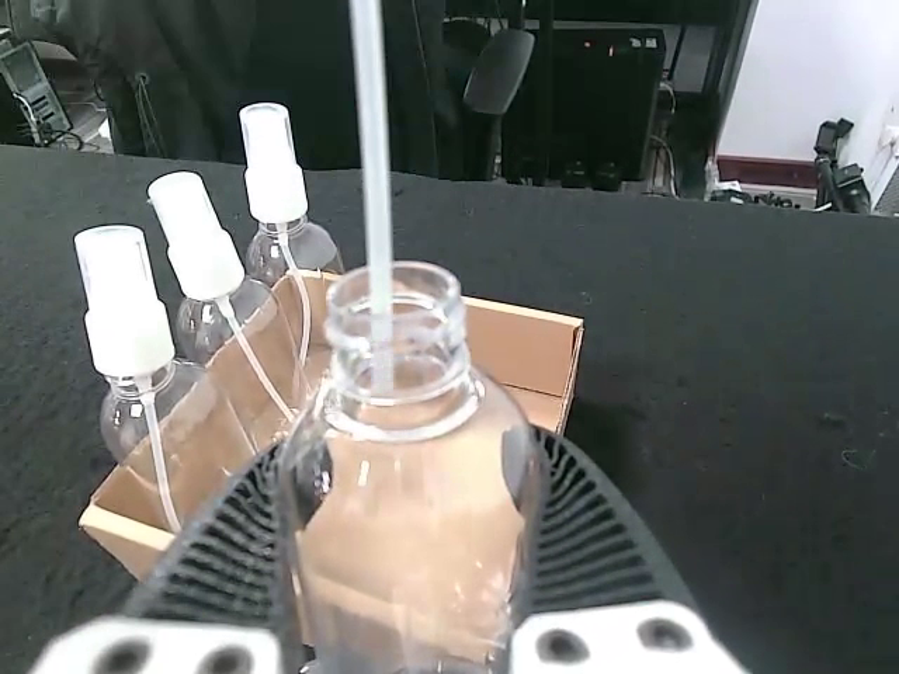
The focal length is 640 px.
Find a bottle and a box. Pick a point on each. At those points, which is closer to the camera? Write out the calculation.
Bottle: at (410, 487), depth ≈ 10.2 cm
Box: at (526, 347), depth ≈ 28.6 cm
Compare the depths: 10.2 < 28.6
Closer to the camera: bottle
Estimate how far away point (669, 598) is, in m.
0.082
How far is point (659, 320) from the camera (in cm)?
32.9
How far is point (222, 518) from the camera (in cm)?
9.9
